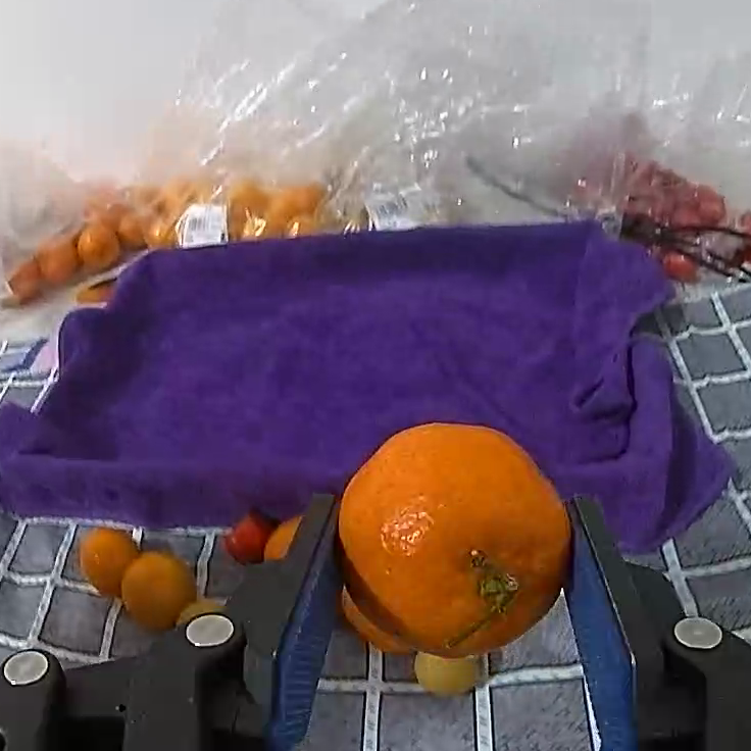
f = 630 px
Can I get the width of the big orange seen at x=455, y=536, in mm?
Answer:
Approx. 41 mm.
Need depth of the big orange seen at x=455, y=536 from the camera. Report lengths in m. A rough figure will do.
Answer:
Approx. 0.10 m.
